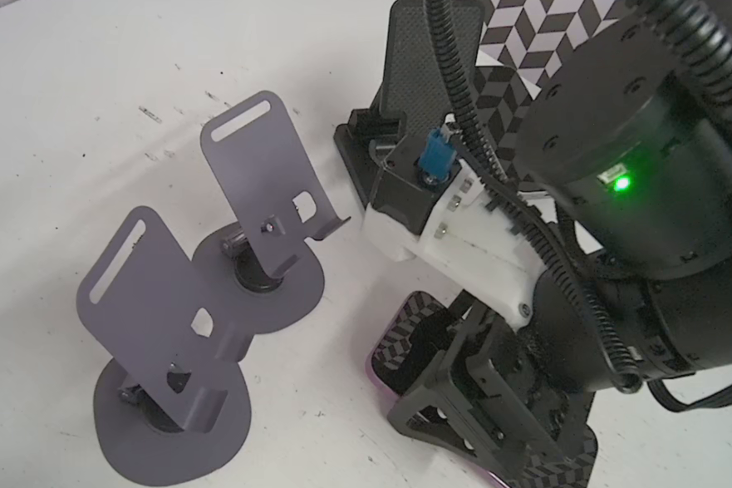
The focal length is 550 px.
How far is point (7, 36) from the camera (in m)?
0.434
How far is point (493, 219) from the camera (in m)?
0.248
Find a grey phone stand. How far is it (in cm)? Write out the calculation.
Location: (170, 384)
Opposite edges: (145, 207), (189, 480)
Apparent size = √((189 − 145)² + (480 − 207)²) = 277 px
Real size ≈ 13.9 cm
Distance from the camera = focal length × real size ÷ apparent size = 550 × 13.9 ÷ 277 = 27.6 cm
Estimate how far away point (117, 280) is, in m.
0.220
